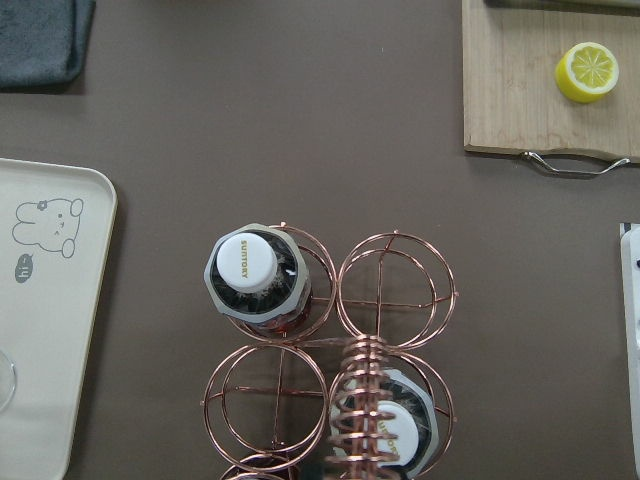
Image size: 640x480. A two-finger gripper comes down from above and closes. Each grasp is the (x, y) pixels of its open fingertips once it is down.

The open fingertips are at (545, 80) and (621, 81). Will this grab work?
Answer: Yes

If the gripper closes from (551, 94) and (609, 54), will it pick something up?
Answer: Yes

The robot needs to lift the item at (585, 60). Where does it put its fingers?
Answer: [[557, 49], [609, 103]]

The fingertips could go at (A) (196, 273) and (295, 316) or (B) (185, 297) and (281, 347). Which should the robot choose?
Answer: A

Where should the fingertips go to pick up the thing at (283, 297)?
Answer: [[220, 229], [290, 317]]

